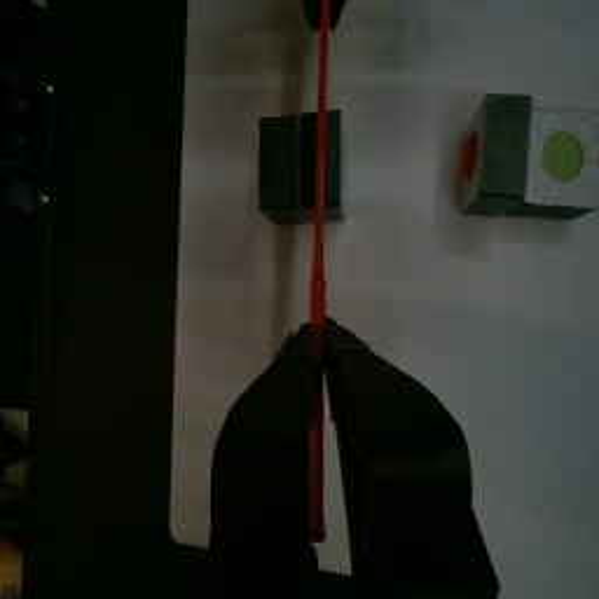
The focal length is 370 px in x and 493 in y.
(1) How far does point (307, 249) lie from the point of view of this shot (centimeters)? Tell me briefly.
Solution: Looking through the camera, point (307, 249) is about 22.1 centimeters away.
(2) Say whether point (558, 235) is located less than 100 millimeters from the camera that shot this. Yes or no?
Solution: no
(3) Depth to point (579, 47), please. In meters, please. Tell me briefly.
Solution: From the lens, point (579, 47) is about 0.196 meters away.
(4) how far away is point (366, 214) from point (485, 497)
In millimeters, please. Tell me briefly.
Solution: The distance of point (485, 497) from point (366, 214) is about 137 millimeters.
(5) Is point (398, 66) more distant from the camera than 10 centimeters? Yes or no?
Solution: yes
